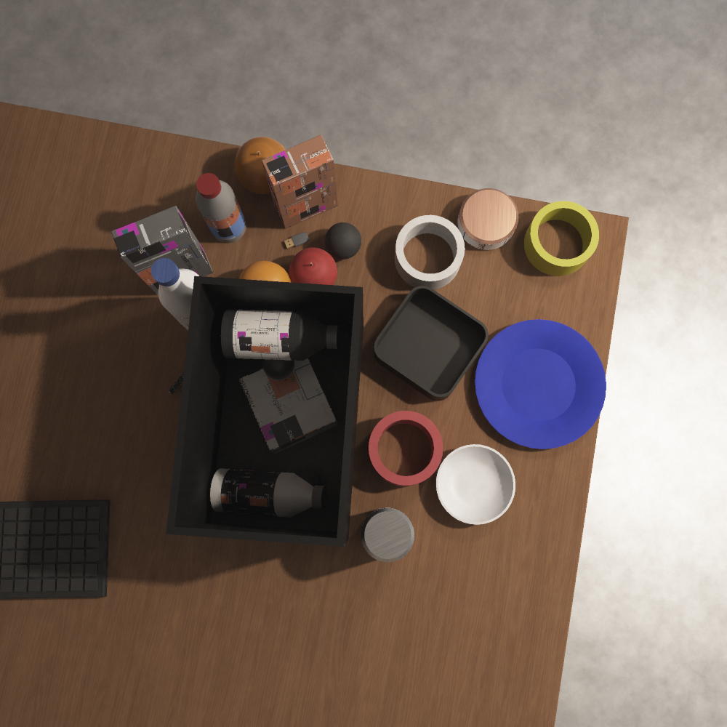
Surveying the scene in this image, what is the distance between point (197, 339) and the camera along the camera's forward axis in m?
0.963

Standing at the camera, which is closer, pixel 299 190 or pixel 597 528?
pixel 299 190

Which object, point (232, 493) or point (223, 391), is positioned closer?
point (232, 493)

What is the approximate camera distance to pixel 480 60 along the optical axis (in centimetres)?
203.2

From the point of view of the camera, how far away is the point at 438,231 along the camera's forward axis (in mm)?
1185

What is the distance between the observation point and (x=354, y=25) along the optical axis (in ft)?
6.726

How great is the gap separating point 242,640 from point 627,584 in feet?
3.407

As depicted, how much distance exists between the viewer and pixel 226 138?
6.555ft

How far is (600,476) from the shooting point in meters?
1.852

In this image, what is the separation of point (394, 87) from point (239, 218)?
1.026 meters

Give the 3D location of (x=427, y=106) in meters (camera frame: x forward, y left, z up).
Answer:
(2.011, -0.157, 0.635)

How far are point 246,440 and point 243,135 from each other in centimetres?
109.1

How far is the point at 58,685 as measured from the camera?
1.093 m

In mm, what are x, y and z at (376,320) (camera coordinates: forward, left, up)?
(1179, -18, 63)

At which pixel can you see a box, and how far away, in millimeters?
(159, 243), 1017 millimeters

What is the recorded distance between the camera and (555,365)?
116.3 cm

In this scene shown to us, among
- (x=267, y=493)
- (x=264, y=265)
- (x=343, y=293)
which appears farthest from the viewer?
(x=264, y=265)

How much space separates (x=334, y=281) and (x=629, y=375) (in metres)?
0.997
